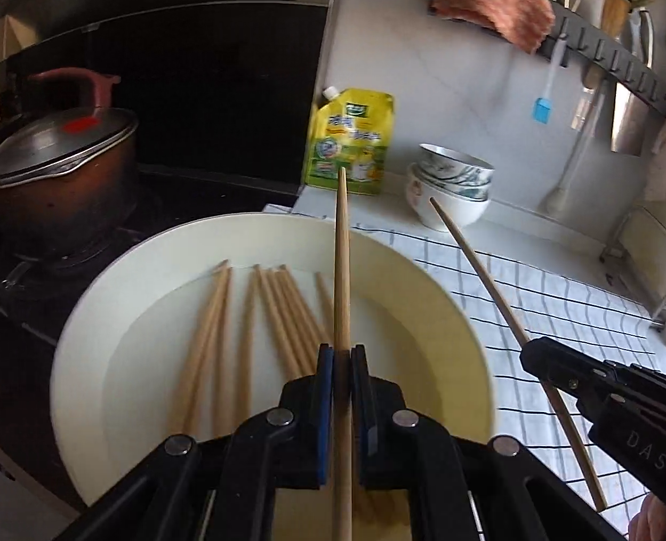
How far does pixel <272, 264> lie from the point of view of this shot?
I'd estimate 319 mm.
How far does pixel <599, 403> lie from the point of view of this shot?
I'd estimate 87 mm.
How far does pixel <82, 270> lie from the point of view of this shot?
I'd estimate 264 mm.
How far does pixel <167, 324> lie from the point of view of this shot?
I'd estimate 248 mm.
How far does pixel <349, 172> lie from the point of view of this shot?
I'd estimate 524 mm.
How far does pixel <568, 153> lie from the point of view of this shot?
I'd estimate 464 mm.
